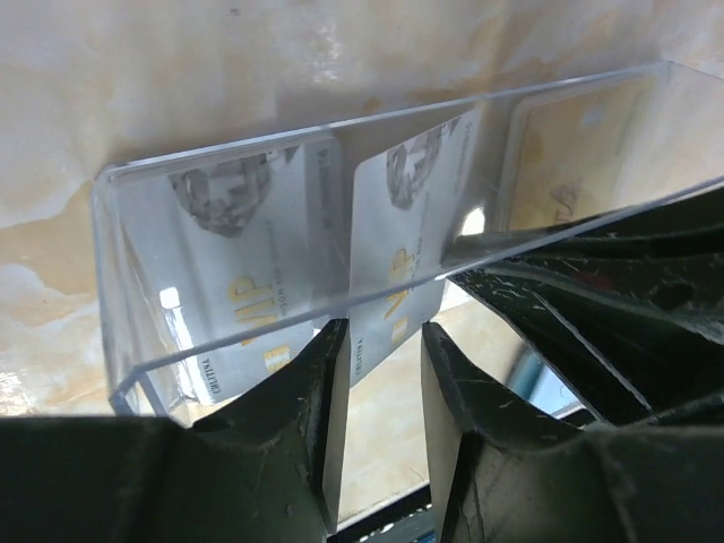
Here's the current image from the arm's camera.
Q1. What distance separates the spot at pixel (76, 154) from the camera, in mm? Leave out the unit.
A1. 107

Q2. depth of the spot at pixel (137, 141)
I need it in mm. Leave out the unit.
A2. 111

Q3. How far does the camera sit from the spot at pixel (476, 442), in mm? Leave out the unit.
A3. 63

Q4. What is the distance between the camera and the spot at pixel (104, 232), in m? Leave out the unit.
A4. 0.119

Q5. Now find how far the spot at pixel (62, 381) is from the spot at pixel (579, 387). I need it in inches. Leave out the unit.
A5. 6.2

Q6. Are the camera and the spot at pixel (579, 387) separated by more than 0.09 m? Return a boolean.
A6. True

